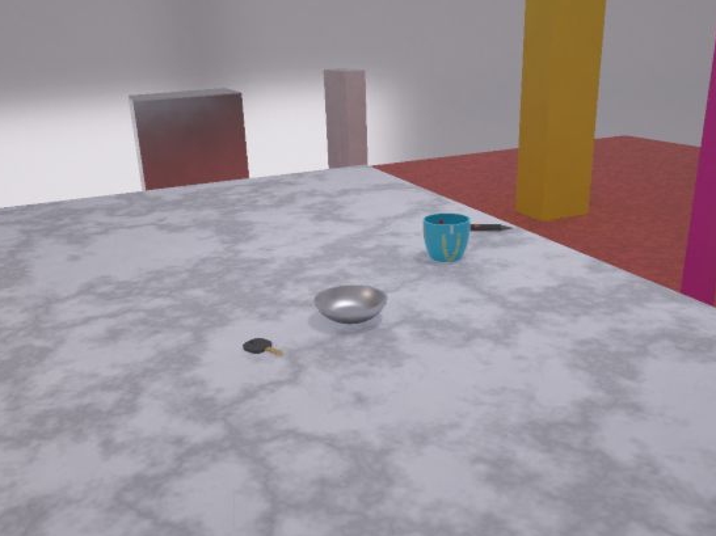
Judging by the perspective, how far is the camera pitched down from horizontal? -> 20°
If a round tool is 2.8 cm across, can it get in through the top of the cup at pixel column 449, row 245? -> yes
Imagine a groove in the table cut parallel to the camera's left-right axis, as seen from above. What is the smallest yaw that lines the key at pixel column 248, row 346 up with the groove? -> 37°
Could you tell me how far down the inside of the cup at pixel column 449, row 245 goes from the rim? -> 4.8 cm
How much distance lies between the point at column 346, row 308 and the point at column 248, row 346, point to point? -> 13.1 cm
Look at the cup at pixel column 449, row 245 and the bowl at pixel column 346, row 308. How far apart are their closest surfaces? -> 16.0 cm
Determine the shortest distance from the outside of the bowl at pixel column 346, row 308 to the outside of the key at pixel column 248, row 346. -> 6.5 cm
